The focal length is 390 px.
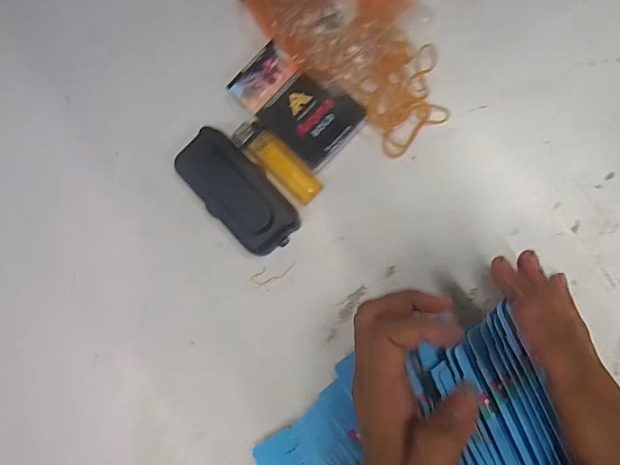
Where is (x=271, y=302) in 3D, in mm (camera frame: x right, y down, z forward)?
(-31, 55, 308)

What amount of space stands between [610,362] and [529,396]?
8.9 cm

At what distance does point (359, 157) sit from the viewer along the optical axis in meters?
0.31

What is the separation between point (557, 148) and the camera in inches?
11.25

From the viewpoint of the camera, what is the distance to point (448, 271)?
289 millimetres

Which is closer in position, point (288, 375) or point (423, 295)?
point (423, 295)

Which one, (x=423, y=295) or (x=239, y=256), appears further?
(x=239, y=256)

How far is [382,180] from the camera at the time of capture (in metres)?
0.30

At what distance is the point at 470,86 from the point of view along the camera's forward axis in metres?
0.30

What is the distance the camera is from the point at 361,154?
0.31 meters

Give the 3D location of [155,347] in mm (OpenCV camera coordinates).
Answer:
(-125, 93, 314)

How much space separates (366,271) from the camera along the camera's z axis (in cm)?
30.0

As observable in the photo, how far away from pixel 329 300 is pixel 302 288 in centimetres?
2.3

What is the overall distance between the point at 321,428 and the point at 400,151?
0.21 m

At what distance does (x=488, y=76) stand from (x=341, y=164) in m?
0.13

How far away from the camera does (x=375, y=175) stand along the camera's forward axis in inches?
11.97

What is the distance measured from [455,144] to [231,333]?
0.23 meters

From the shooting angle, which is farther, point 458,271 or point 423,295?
point 458,271

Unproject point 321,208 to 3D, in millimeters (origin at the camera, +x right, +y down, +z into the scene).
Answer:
(9, -19, 305)

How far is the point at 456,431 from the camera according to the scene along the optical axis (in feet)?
0.60

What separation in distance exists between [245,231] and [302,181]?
6.0cm
